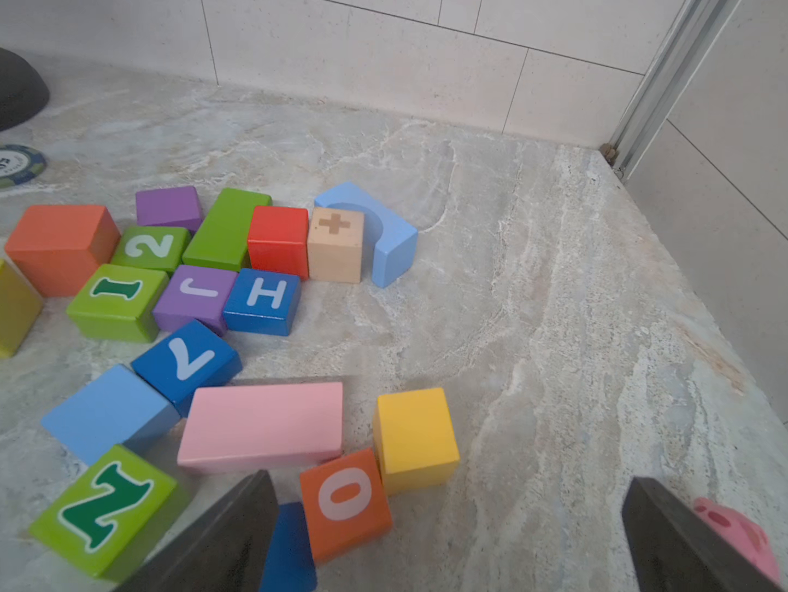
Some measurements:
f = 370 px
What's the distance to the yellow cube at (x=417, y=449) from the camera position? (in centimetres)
The yellow cube at (x=417, y=449) sits about 14.6 cm away.
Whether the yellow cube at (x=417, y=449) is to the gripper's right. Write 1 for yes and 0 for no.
0
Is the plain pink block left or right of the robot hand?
The plain pink block? left.
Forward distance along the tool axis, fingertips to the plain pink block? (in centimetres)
Something like 4.9 cm.
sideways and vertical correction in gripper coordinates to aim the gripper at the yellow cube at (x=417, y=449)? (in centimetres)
The sideways and vertical offset from the gripper's axis to the yellow cube at (x=417, y=449) is 1.2 cm left and 3.2 cm down.
